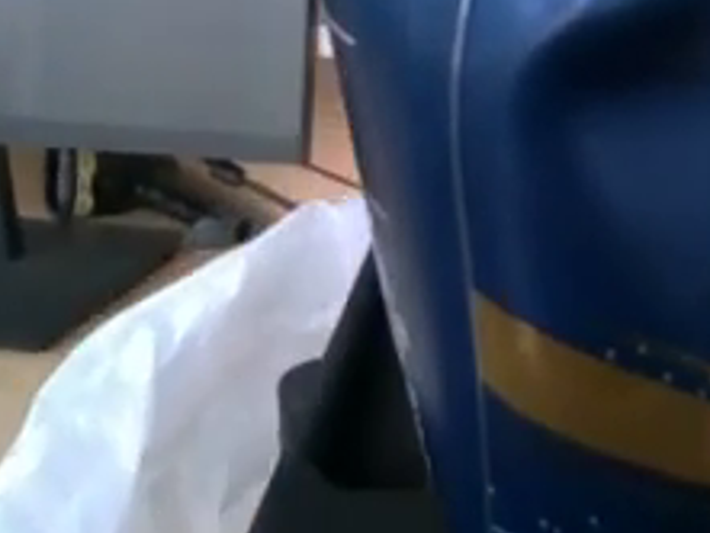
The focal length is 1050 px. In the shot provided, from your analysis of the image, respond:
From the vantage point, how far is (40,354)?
65.3cm

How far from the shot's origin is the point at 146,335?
0.251 meters

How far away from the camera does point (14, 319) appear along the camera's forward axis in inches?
27.05

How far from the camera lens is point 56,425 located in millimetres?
239

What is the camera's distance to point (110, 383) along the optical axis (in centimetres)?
24.2

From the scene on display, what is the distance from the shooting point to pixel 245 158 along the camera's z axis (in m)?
0.639

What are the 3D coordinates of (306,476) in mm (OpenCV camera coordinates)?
(-3, 16, 84)

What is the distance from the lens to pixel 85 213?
842 millimetres

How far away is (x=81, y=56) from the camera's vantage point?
0.648 m

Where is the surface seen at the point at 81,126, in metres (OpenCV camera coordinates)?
(-0.160, -0.084, 0.656)

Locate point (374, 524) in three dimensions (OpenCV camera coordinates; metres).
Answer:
(0.002, 0.019, 0.079)

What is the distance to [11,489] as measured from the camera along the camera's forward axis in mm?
230
